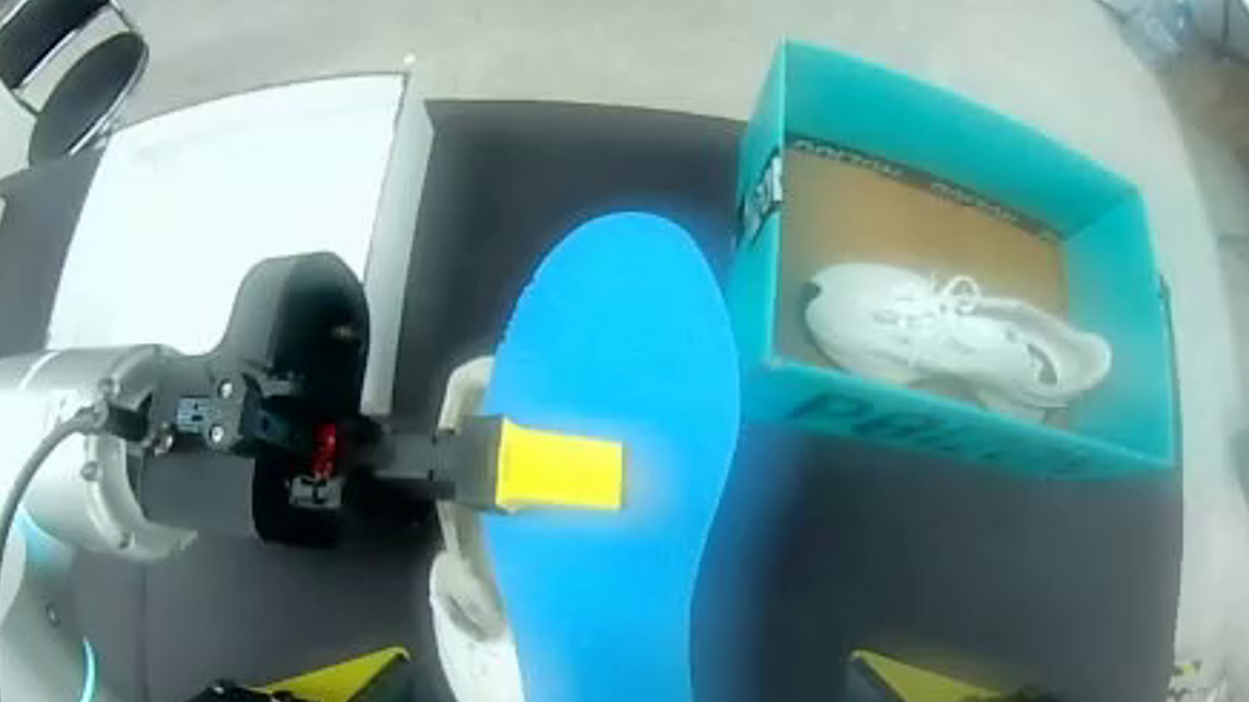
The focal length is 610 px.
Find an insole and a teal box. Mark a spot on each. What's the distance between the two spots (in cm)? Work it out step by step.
Insole: at (614, 351), depth: about 21.0 cm
Teal box: at (823, 98), depth: about 45.6 cm
Difference across the image: about 31.9 cm
Depth difference = 45.6 - 21.0 = 24.6 cm
Distance = sqrt(difference across the image^2 + depth difference^2) = sqrt(31.9^2 + 24.6^2) = 40.3 cm
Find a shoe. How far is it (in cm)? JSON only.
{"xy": [889, 322], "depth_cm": 44.5}
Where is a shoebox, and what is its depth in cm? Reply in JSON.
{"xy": [946, 290], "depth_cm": 42.7}
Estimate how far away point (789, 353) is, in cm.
51.5
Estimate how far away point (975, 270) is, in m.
0.54
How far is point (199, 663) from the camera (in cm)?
44.6
